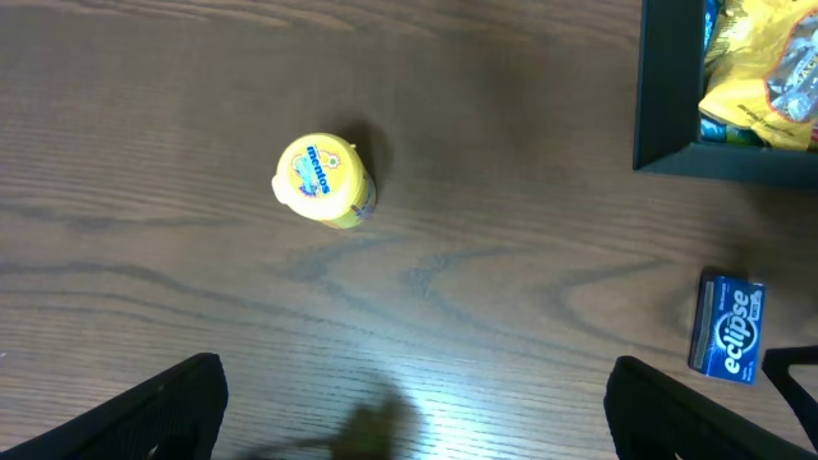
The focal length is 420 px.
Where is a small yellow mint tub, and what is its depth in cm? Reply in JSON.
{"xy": [322, 180], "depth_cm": 26.2}
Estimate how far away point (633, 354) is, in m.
0.332
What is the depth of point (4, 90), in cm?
37.6
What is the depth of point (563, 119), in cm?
35.4
